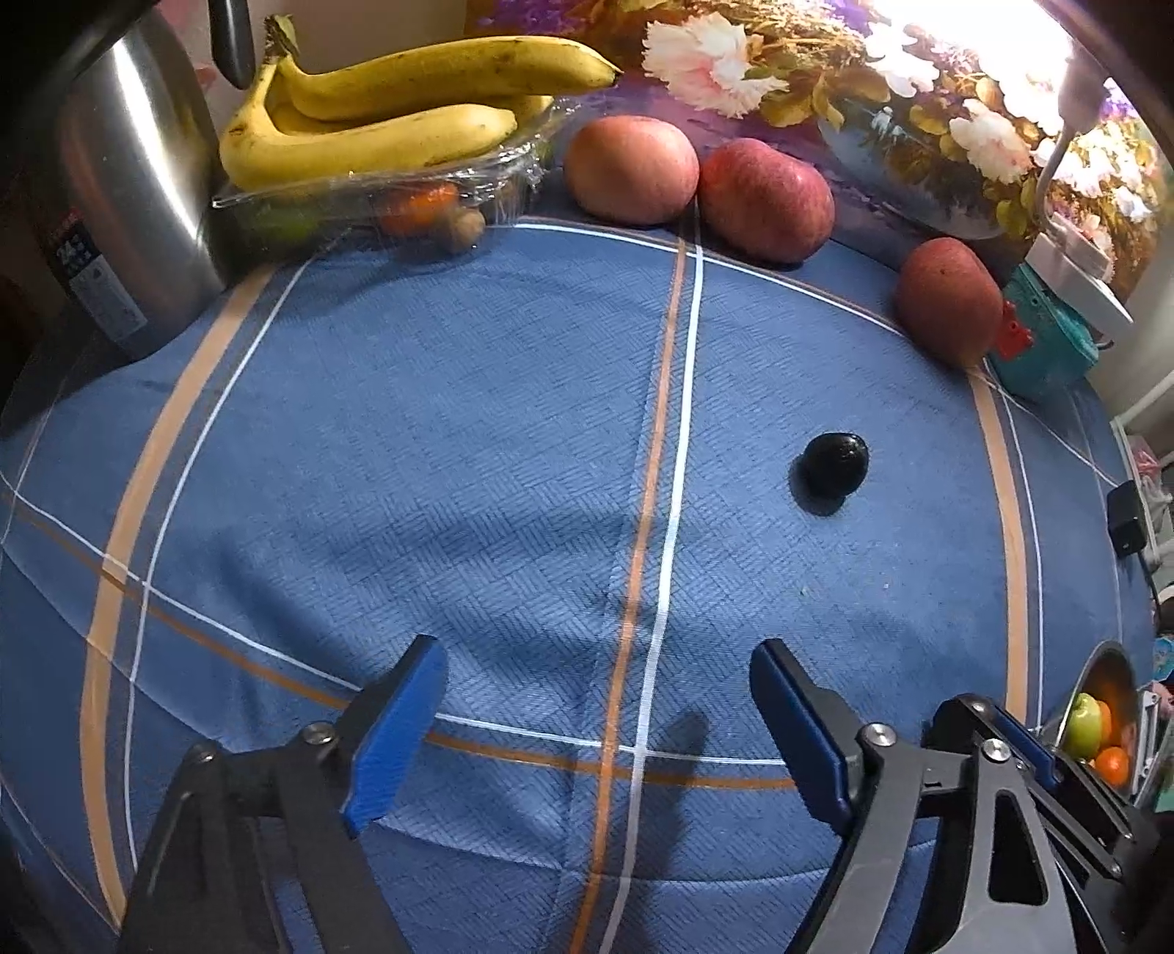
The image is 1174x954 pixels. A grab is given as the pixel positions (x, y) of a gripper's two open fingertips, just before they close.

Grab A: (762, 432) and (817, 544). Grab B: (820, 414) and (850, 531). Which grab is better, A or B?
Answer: B

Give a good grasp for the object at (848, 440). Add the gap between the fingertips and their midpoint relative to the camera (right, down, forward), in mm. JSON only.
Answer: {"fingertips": [[825, 426], [836, 518]], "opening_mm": 40, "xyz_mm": [92, -18, 157]}

